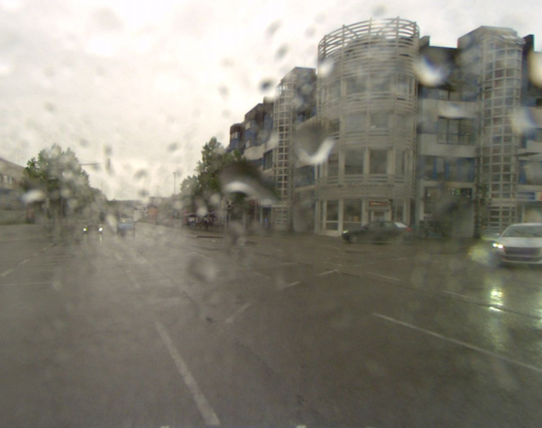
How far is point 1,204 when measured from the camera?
188 feet

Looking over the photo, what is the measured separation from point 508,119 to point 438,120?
6377 mm

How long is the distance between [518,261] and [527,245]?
22.8 inches

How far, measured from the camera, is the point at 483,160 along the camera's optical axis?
40105 millimetres

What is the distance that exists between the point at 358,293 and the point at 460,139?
3646 centimetres

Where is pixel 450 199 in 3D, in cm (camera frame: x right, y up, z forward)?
(1428, 118, 3975)

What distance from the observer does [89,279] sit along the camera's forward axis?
9971mm

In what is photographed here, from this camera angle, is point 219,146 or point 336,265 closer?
point 336,265

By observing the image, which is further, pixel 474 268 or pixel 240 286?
pixel 474 268

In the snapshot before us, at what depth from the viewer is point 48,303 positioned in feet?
22.9

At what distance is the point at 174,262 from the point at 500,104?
3519cm

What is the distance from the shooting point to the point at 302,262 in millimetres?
15893

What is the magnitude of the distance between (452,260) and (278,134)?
107 ft

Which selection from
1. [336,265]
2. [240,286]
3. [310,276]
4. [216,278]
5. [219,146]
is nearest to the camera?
[240,286]

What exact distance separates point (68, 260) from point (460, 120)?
3708 cm

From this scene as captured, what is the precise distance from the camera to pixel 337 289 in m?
10.2

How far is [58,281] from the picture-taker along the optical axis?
9.34 meters

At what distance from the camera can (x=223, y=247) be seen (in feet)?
73.3

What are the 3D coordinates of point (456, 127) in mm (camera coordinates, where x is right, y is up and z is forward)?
(15597, 7730, 42209)

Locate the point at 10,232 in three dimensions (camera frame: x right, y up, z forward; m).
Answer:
(-21.45, -1.53, 28.97)

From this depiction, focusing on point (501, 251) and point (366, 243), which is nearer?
point (501, 251)

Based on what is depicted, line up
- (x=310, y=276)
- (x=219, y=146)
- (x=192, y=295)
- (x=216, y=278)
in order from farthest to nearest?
(x=219, y=146) → (x=310, y=276) → (x=216, y=278) → (x=192, y=295)

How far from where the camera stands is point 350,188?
35632 mm
